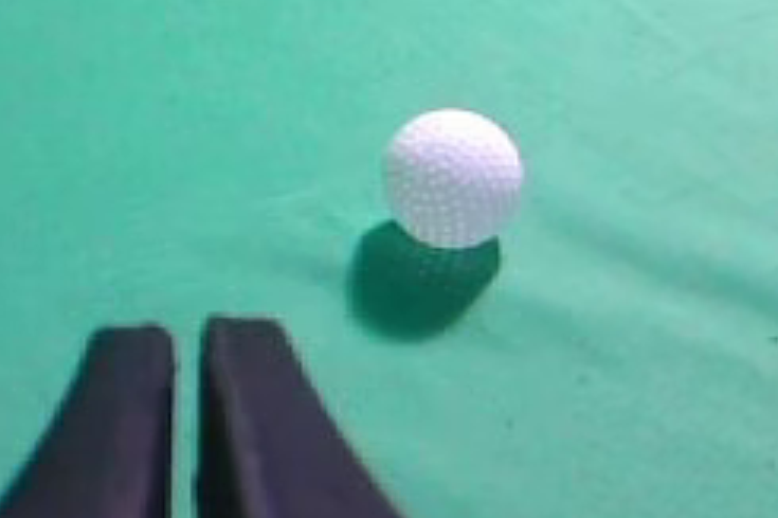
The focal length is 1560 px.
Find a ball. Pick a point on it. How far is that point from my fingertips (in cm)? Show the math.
Where the fingertips would meet: pixel (194, 441), depth ≈ 12.0 cm
Ball: pixel (452, 163), depth ≈ 43.4 cm
Forward = object depth - fingertip depth = 43.4 - 12.0 = 31.4 cm
Right of the fingertips ≈ 7.8 cm
Down from the fingertips ≈ 0.6 cm
Distance = √(forward² + right² + down²) = √(31.4² + 7.8² + 0.6²) = 32.4 cm
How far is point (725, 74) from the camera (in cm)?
50.6
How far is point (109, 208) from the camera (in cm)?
49.0
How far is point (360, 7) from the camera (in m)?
0.56
